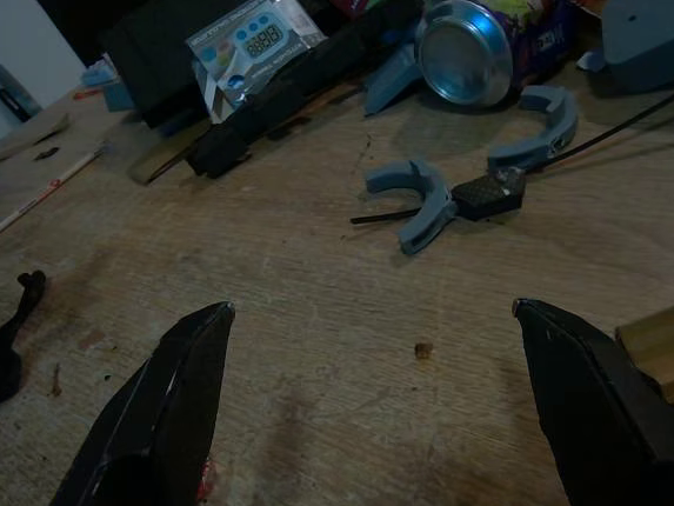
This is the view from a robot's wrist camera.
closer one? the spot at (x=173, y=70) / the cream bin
There isn't a cream bin in this view.
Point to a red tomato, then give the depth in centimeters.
I can't tell, because I don't see any red tomato.
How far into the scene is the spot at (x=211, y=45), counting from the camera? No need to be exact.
In this image, the depth of the spot at (x=211, y=45) is roughly 35cm.
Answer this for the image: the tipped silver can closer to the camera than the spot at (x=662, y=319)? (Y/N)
N
